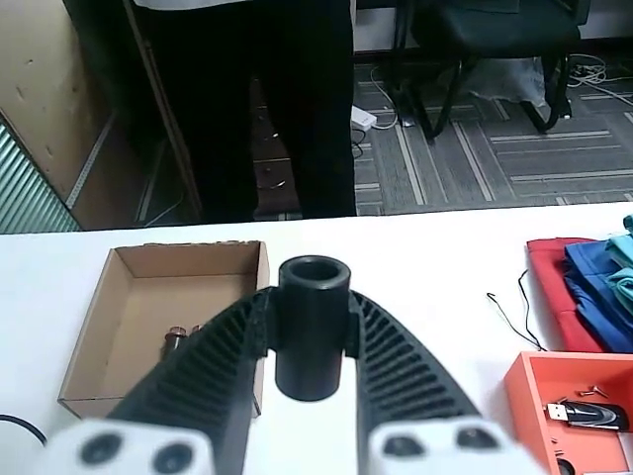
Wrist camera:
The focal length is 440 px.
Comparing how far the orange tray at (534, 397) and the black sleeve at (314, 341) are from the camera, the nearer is the black sleeve.
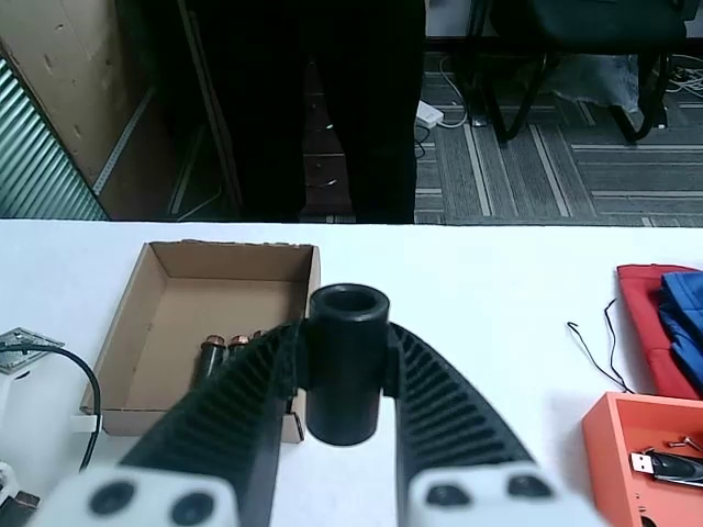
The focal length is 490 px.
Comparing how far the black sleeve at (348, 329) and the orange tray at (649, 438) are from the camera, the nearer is the black sleeve.
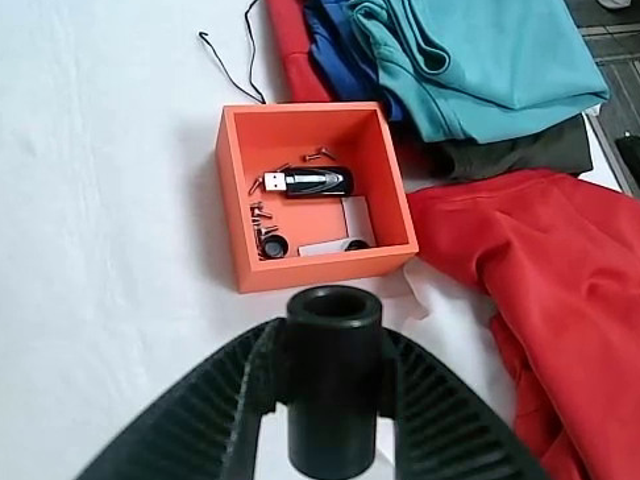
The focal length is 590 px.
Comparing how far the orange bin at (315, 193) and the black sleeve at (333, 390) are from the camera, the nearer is the black sleeve.
